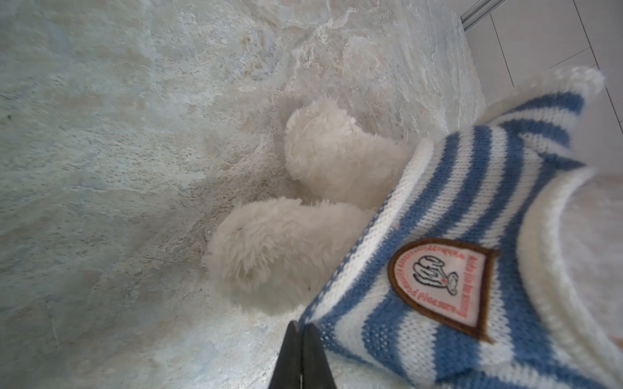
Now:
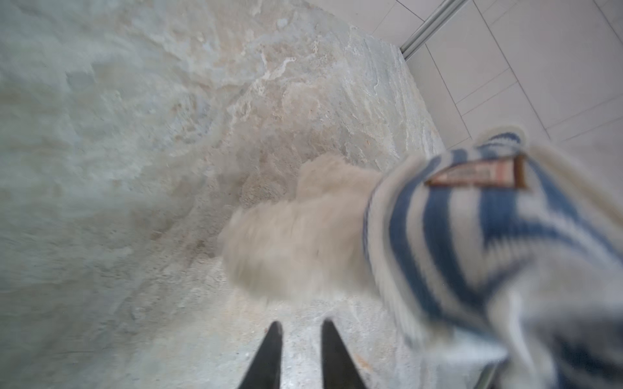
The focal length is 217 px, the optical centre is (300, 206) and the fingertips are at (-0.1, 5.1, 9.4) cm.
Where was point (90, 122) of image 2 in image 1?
[169, 41]
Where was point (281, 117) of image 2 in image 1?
[341, 70]
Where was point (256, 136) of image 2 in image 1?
[317, 85]
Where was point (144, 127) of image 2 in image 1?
[216, 56]
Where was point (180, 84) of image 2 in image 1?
[250, 17]
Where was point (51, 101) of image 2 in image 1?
[134, 13]
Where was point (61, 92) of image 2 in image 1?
[142, 5]
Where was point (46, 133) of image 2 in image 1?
[130, 44]
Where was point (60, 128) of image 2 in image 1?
[142, 42]
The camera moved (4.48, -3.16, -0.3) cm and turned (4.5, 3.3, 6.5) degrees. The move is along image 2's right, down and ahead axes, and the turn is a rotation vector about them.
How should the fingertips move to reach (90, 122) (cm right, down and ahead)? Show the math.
Same point in image 1: (169, 41)
Lens distortion: small
Corrected for the turn = (169, 41) rotated by (-4.5, -3.3, -6.5) degrees = (142, 77)
Parallax in x = 142 - 90 = 52 px
Pixels from centre = 142 - 300 = -158 px
Depth = (focal length * move right - pixels from centre * move ahead) / parallax = (217 * 4.48 - (-158) * (-0.3)) / 52 = (972.16 - 47.4) / 52 = 924.76 / 52 = 17.8 cm
Right of the camera: about -17.2 cm
Down from the camera: about -6.6 cm
Offset = (right, down, depth) - fingertips = (-17.2, -6.6, 17.8) - (-0.1, 5.1, 9.4) = (-17.1, -11.7, 8.4) cm
Between the fingers? no
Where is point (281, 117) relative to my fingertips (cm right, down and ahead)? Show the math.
Same point in image 1: (341, 70)
Lens distortion: small
Corrected for the turn = (341, 70) rotated by (-4.5, -3.3, -6.5) degrees = (313, 91)
Parallax in x = 313 - 281 = 32 px
Pixels from centre = 313 - 300 = 13 px
Depth = (focal length * move right - pixels from centre * move ahead) / parallax = (217 * 4.48 - 13 * (-0.3)) / 32 = (972.16 - (-3.9)) / 32 = 976.06 / 32 = 30.5 cm
Right of the camera: about -2.8 cm
Down from the camera: about -11.7 cm
Offset = (right, down, depth) - fingertips = (-2.8, -11.7, 30.5) - (-0.1, 5.1, 9.4) = (-2.7, -16.8, 21.1) cm
Between the fingers? no
